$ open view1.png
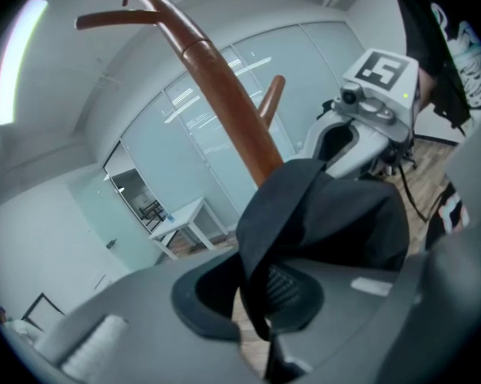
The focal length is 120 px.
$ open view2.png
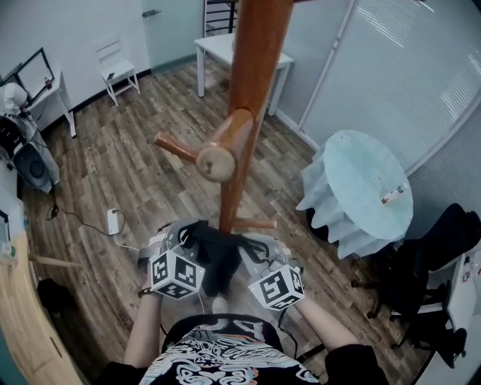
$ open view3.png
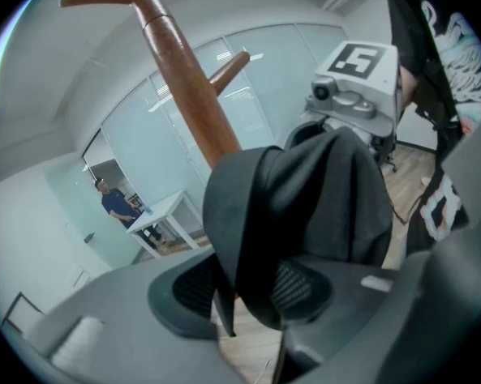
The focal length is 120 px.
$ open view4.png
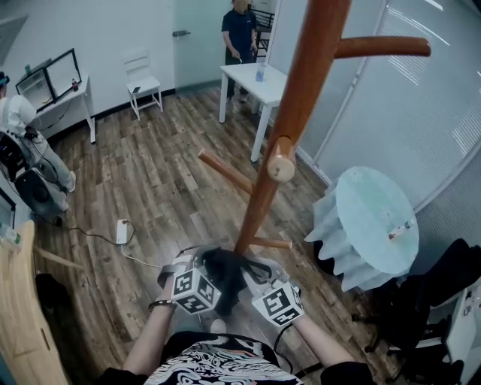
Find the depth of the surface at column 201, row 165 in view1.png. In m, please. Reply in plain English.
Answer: Its depth is about 1.65m.
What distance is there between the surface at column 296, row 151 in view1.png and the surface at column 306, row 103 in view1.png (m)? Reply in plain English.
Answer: It comes to 0.69m.
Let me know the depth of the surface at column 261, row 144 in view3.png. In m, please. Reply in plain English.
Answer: 1.57m, roughly.
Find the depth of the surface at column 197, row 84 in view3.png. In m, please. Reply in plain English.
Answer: I'd estimate 0.07m.
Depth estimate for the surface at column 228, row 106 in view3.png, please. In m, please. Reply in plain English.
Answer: 1.34m from the camera.
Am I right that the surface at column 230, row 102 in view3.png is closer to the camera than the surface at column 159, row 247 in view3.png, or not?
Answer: Yes
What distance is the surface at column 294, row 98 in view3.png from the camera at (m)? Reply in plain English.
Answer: Close to 1.33m.
